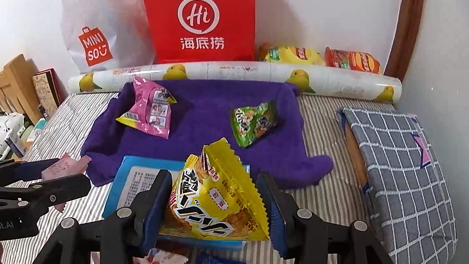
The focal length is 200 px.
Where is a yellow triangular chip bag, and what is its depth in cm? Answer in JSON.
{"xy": [214, 205], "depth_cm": 8.0}
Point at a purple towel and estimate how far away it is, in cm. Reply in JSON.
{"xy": [204, 130], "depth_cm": 33.5}
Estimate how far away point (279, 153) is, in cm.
27.5
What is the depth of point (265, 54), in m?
0.437
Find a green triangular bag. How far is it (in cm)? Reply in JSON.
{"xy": [253, 124], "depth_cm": 29.0}
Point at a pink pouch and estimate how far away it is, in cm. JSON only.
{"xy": [149, 111], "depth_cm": 32.4}
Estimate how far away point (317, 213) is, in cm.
21.9
